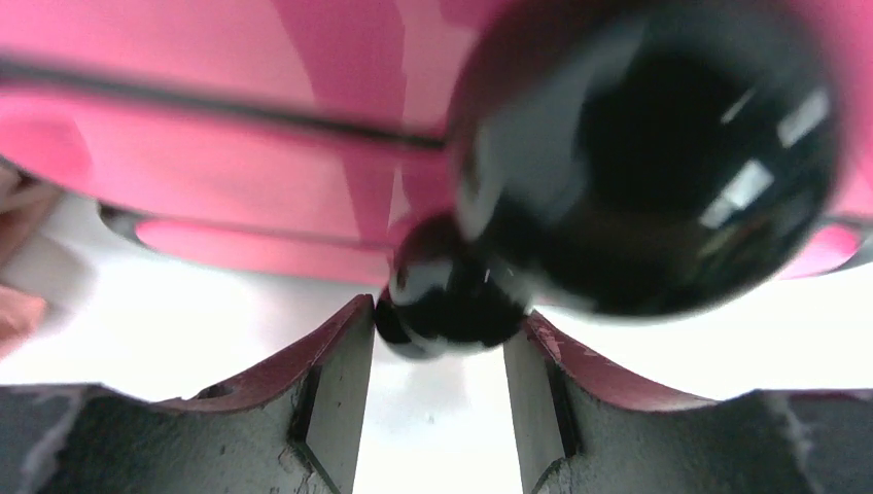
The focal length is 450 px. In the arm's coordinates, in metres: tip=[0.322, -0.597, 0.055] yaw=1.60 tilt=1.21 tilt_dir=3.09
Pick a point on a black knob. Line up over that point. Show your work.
Black knob: at (453, 304)
Going straight down, the gripper lands at: (437, 303)
Gap right in the picture ≈ -0.007 m, after correcting for the viewing angle (in raw pixels, the point is right of the landing spot)
Gap up in the picture ≈ -0.012 m
Picture right, in the arm's axes = (cos(yaw), sin(yaw)) = (cos(1.60), sin(1.60)) = (-0.029, 1.000)
Picture up, in the arm's axes = (-sin(yaw), cos(yaw)) = (-1.000, -0.029)
Move = gap right · picture right + gap up · picture up = -0.007 · (-0.029, 1.000) + (-0.012) · (-1.000, -0.029) = (0.012, -0.007) m
Goal = tip + move = (0.322, -0.597) + (0.012, -0.007) = (0.334, -0.604) m
Distance to move = √(0.012² + (-0.007)²) = 0.014 m
Lined up before moving (within 0.02 m)? 0.014 < 0.02, so yes
